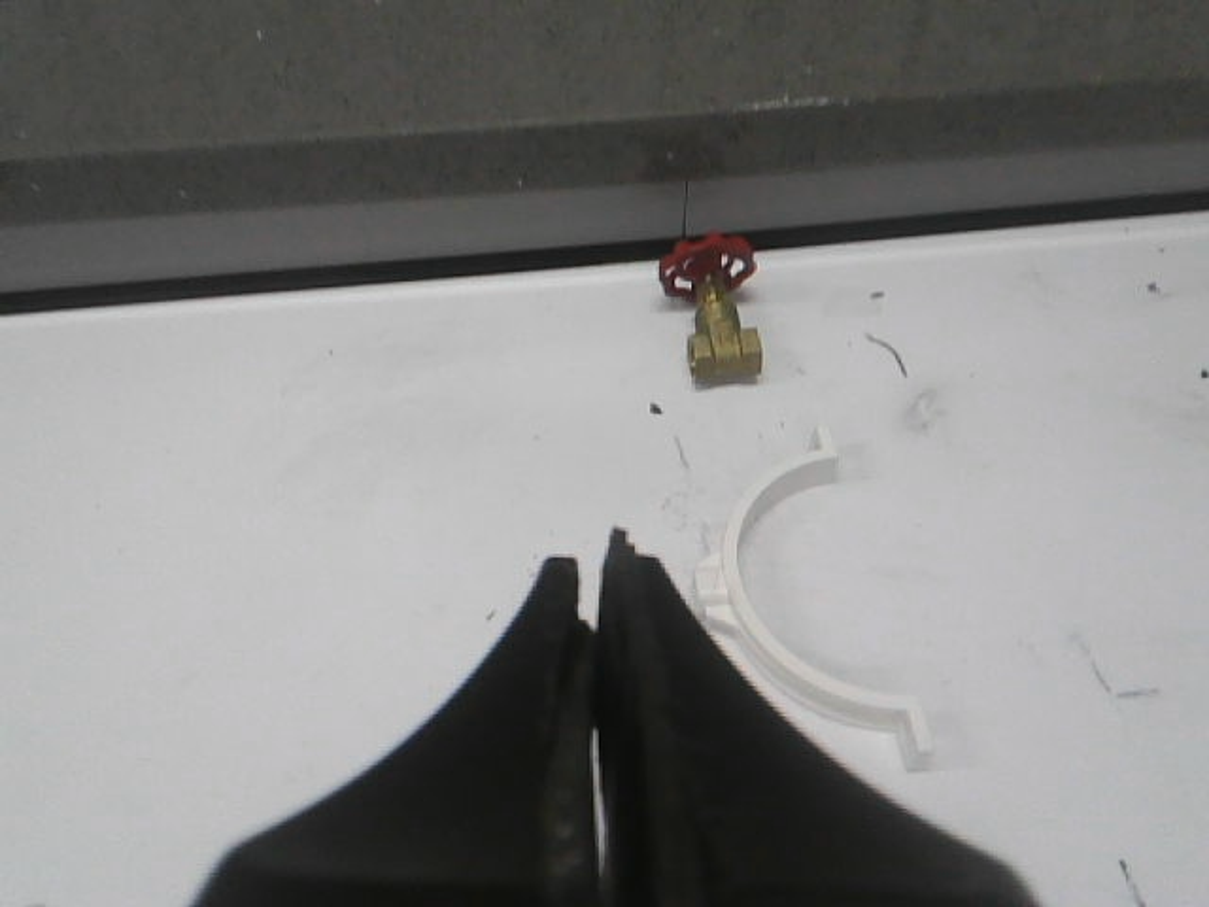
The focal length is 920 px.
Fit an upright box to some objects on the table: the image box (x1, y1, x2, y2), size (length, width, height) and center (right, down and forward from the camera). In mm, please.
- white plastic semicircular ring: [695, 425, 933, 769], [138, 71, 17], [75, 57, 376] mm
- brass valve with red handle: [659, 232, 763, 384], [86, 50, 42], [55, -79, 468] mm

